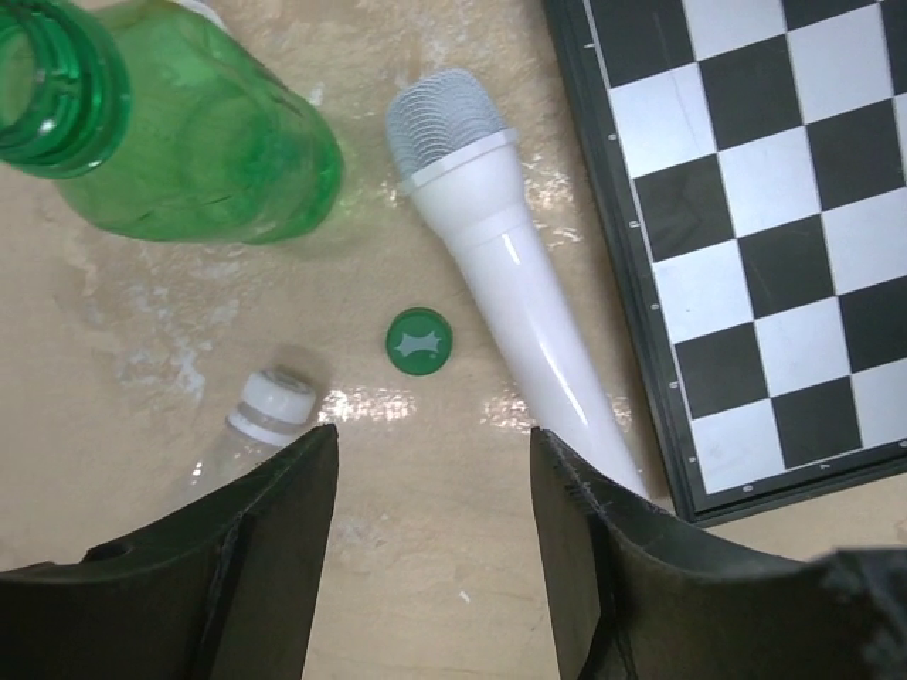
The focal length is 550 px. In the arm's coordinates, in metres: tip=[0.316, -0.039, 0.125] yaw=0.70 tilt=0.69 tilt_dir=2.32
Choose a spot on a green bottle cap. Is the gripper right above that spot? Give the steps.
Green bottle cap: at (420, 336)
Spot straight below the gripper: (451, 361)
Offset right in the picture ≈ -0.013 m
Offset up in the picture ≈ 0.014 m
Picture right, in the arm's axes = (cos(yaw), sin(yaw)) = (cos(0.70), sin(0.70)) = (0.765, 0.644)
Picture up, in the arm's axes = (-sin(yaw), cos(yaw)) = (-0.644, 0.765)
Move = offset right × picture right + offset up × picture up = -0.013 × (0.765, 0.644) + 0.014 × (-0.644, 0.765) = (-0.019, 0.002) m
New position = tip + move = (0.316, -0.039) + (-0.019, 0.002) = (0.297, -0.037) m
Length of the move = √((-0.019)² + 0.002²) = 0.019 m
Lined up (within 0.02 m)? 0.019 < 0.02, so yes
